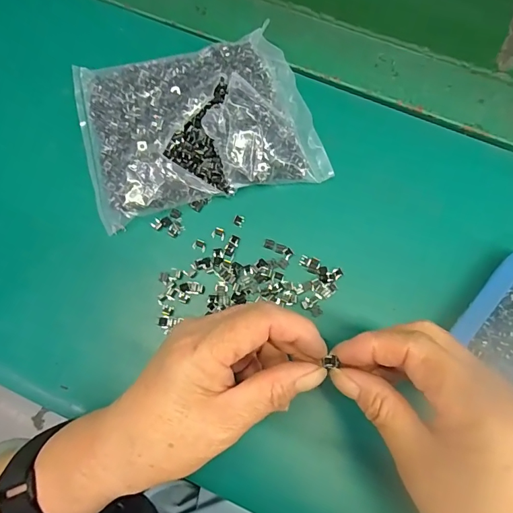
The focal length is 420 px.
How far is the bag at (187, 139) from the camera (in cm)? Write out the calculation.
Endpoints: (87, 162), (308, 106)
Actual span ≈ 16.6 cm
Span in pixels = √((308 − 87)² + (162 − 106)²) = 228 px
Depth = focal length × actual span ÷ span in pixels = 420 × 16.6 ÷ 228 = 30.6 cm
